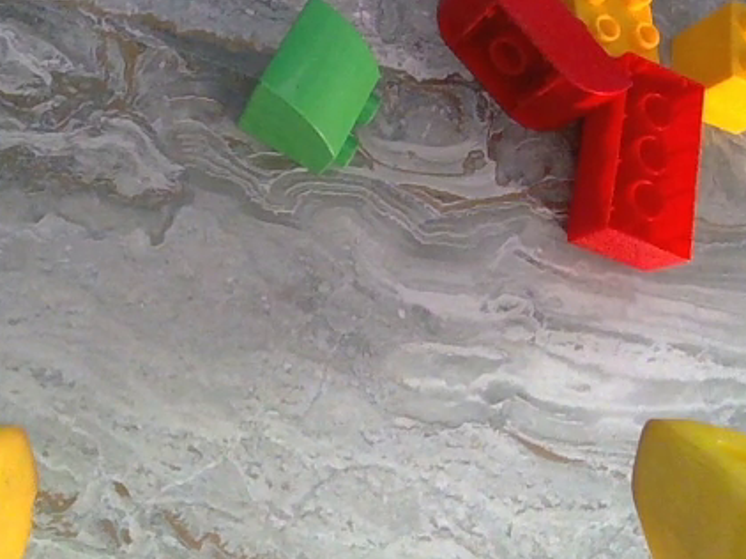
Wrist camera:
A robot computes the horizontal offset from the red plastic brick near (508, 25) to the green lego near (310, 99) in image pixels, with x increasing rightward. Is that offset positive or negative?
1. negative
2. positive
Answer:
1
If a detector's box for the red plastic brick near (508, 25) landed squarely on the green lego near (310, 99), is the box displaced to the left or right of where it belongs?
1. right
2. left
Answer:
2
